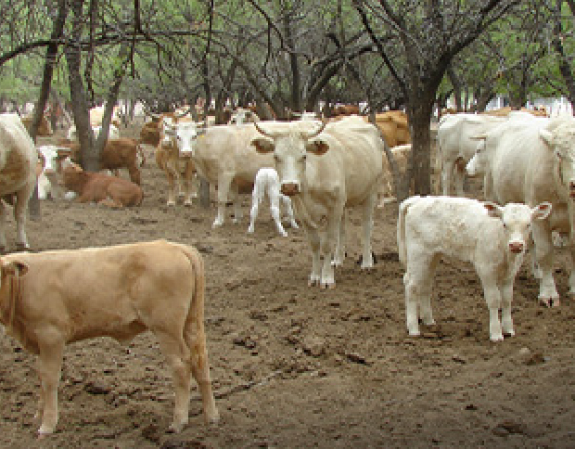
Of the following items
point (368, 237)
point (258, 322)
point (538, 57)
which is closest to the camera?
point (258, 322)

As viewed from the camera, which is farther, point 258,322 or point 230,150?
point 230,150

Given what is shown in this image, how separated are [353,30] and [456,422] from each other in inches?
542

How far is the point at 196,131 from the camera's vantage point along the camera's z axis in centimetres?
1328

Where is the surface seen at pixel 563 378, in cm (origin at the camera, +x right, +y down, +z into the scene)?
(185, 104, 505)

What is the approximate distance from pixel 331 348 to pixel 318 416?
1369 mm

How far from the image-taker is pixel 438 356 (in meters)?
5.70

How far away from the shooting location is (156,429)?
444 centimetres

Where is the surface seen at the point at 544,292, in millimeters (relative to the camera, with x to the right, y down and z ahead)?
(2401, 637, 7044)

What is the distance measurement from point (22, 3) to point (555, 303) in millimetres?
6804

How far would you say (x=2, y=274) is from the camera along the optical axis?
428 cm

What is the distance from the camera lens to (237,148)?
12791 millimetres

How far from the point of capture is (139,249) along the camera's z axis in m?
4.43

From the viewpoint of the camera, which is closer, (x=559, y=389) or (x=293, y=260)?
(x=559, y=389)

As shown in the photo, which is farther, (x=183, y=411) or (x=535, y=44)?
(x=535, y=44)

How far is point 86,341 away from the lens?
242 inches

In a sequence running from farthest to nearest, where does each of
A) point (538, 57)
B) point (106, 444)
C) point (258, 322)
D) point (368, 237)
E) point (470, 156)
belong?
point (470, 156) > point (538, 57) > point (368, 237) > point (258, 322) > point (106, 444)

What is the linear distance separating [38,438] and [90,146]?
12188 mm

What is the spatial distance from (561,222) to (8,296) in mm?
5198

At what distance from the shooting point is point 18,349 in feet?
19.4

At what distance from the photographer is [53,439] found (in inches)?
173

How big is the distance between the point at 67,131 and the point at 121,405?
34400mm

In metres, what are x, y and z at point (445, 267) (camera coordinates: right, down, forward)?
(1.81, 0.50, 8.73)
